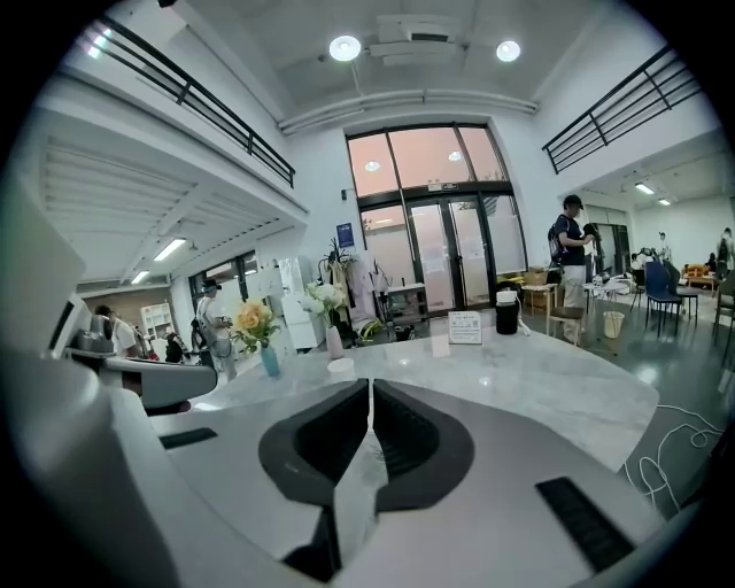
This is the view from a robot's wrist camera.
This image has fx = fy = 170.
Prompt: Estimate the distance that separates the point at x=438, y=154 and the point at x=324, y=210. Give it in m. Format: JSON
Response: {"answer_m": 2.868}

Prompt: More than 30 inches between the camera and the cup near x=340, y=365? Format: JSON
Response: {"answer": false}

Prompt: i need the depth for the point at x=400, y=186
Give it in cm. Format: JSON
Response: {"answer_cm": 327.1}

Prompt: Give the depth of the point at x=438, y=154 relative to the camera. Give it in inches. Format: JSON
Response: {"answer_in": 123.4}

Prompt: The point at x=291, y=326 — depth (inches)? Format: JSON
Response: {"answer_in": 116.1}

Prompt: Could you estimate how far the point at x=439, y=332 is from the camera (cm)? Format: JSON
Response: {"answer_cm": 274.8}

